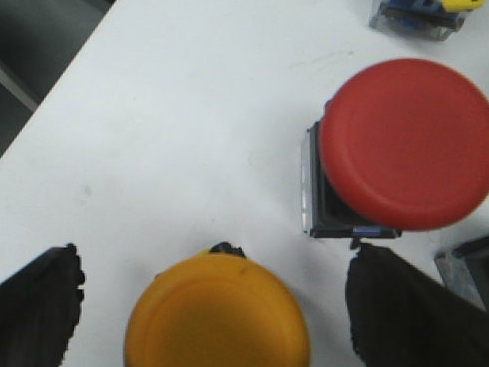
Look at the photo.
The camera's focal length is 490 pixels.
From the white table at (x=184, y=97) to the red button at (x=410, y=144) it is 4.0 inches.
In reality, the red button is 1.5 inches wide.
Looking at the red button and the white table, the camera sits closer to the red button.
